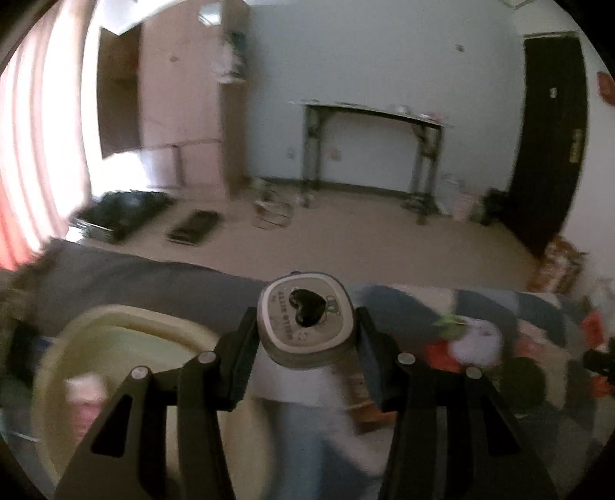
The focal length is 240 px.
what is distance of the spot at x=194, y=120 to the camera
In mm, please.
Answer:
1302 millimeters
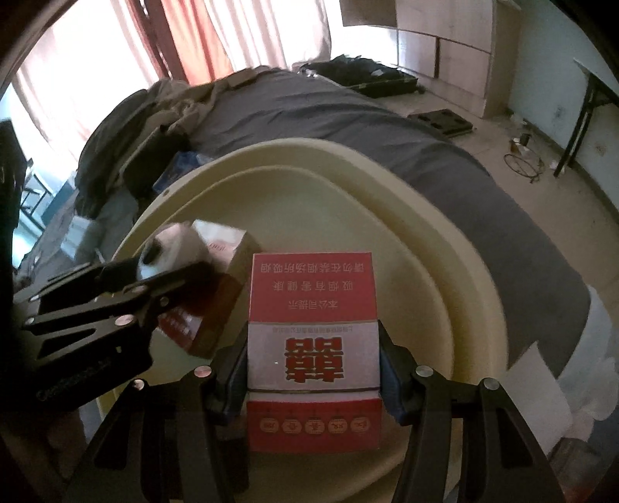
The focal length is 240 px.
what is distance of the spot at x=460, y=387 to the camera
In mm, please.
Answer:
68 millimeters
